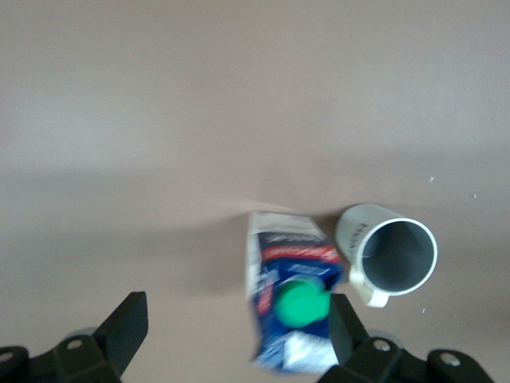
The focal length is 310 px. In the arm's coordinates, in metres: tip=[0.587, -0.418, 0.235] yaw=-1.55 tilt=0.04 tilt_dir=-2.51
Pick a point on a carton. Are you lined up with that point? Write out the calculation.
Carton: pixel (291, 299)
Where the gripper would land: (245, 220)
Offset right in the image ≈ 0.034 m
Offset up in the image ≈ -0.014 m
Image right, in the arm's axes = (cos(yaw), sin(yaw)) = (cos(-1.55), sin(-1.55)) = (0.021, -1.000)
Image up, in the arm's axes = (-sin(yaw), cos(yaw)) = (1.000, 0.021)
Move = offset right × image right + offset up × image up = 0.034 × (0.021, -1.000) + (-0.014) × (1.000, 0.021) = (-0.013, -0.034) m
New position = tip + move = (0.587, -0.418) + (-0.013, -0.034) = (0.574, -0.452) m
Distance to move = √((-0.013)² + (-0.034)²) = 0.036 m
Lined up (within 0.02 m)? 0.036 ≥ 0.02, so no
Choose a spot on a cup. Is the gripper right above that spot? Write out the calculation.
Cup: pixel (388, 253)
Where the gripper would land: (245, 220)
Offset right in the image ≈ 0.178 m
Offset up in the image ≈ -0.042 m
Image right, in the arm's axes = (cos(yaw), sin(yaw)) = (cos(-1.55), sin(-1.55)) = (0.021, -1.000)
Image up, in the arm's axes = (-sin(yaw), cos(yaw)) = (1.000, 0.021)
Move = offset right × image right + offset up × image up = 0.178 × (0.021, -1.000) + (-0.042) × (1.000, 0.021) = (-0.038, -0.179) m
New position = tip + move = (0.587, -0.418) + (-0.038, -0.179) = (0.549, -0.597) m
Distance to move = √((-0.038)² + (-0.179)²) = 0.183 m
Lined up (within 0.02 m)? 0.183 ≥ 0.02, so no
